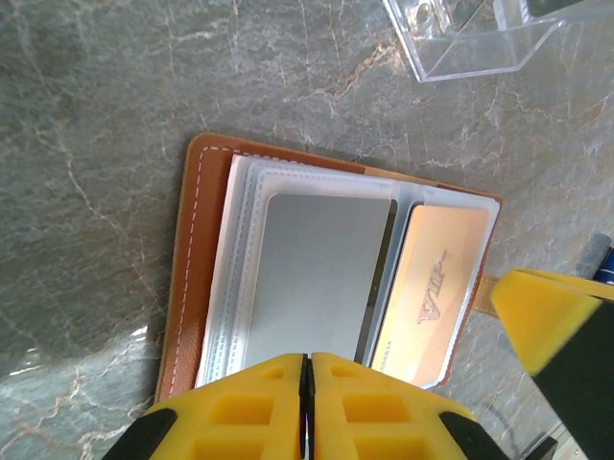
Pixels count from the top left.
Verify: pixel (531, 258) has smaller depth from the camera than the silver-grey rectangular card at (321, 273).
No
